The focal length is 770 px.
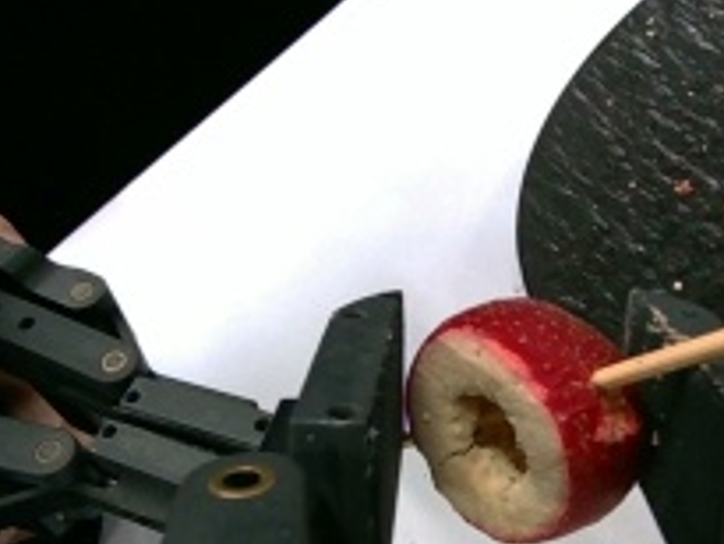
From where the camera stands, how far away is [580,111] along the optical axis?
0.223m

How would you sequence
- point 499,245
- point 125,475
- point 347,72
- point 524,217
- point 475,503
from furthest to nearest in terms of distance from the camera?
point 347,72 → point 499,245 → point 524,217 → point 125,475 → point 475,503

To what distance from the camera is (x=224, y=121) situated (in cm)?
52.6

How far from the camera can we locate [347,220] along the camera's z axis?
0.318 meters

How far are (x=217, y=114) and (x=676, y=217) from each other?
1.361ft

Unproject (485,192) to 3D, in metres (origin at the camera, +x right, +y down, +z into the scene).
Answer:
(0.044, -0.028, 0.267)

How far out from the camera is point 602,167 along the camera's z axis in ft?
0.675

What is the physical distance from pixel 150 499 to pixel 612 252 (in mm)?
117

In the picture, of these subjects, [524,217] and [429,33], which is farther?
[429,33]

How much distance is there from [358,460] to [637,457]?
2.8cm

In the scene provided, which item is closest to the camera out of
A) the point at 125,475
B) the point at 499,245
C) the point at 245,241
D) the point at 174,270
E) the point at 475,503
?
the point at 475,503

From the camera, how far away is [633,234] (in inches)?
7.26

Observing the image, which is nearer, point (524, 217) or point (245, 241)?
point (524, 217)

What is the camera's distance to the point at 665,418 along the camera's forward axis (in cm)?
7.9

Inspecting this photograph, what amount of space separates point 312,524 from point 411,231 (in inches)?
8.40

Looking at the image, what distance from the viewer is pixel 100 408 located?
0.165 m

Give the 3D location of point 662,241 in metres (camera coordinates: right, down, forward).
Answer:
(0.073, -0.007, 0.179)

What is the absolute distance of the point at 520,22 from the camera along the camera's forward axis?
343 millimetres

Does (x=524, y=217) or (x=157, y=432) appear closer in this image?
(x=157, y=432)

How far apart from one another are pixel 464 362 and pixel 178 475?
0.239ft

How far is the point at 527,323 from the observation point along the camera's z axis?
9.0 centimetres

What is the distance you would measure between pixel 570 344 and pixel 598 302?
0.087m

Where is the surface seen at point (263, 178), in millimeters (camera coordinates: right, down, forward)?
(-49, -48, 409)
